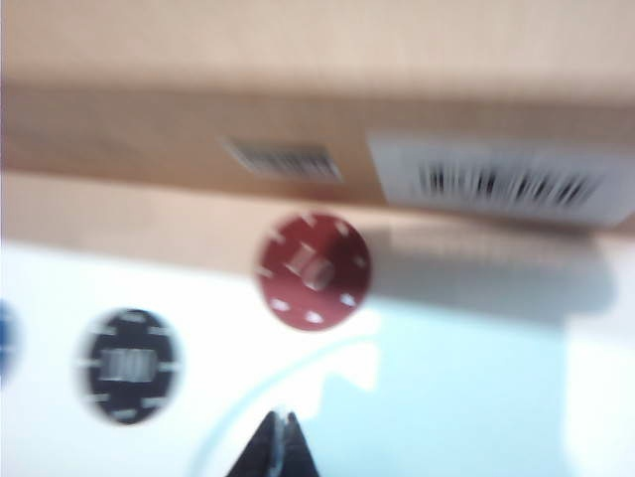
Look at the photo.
[INFO] in-plane offset from the gripper's centerline to the box at (298, 118): right by 0.3 cm and up by 5.4 cm
[INFO] the black chip at (130, 366) L/R of the gripper: left
[INFO] lateral move to align with the red chip at (315, 269): right by 0.5 cm
[INFO] gripper approach distance the box at (298, 118): 2.8 cm
[INFO] fingertip plane to the black chip at (130, 366): 4.5 cm
